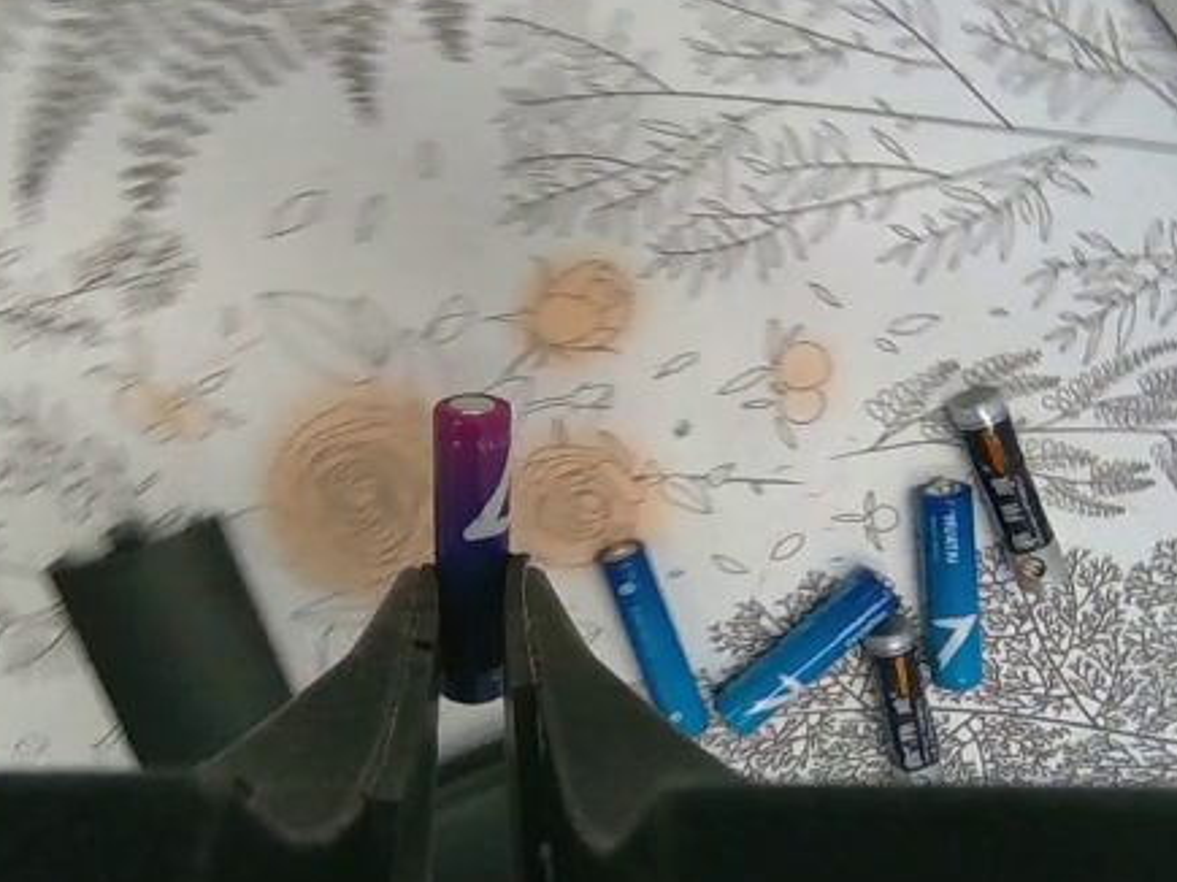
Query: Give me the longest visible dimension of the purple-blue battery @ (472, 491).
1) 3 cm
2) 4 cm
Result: 2
